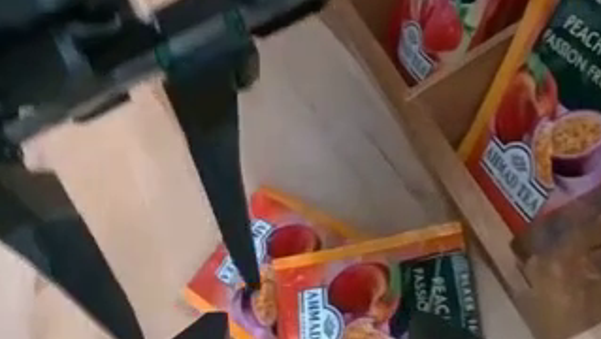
Operator: Is the surface at [168, 219] nearer the camera than the surface at [12, 132] is? Answer yes or no.
Robot: no
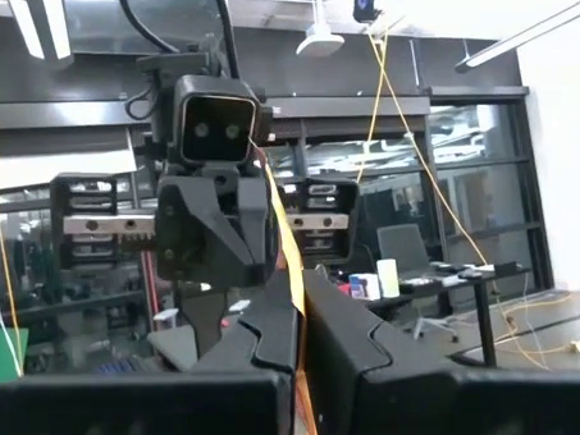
Operator: Is the surface at [339, 413] nearer the camera than the surface at [78, 257] is? Answer yes or no.
Robot: yes
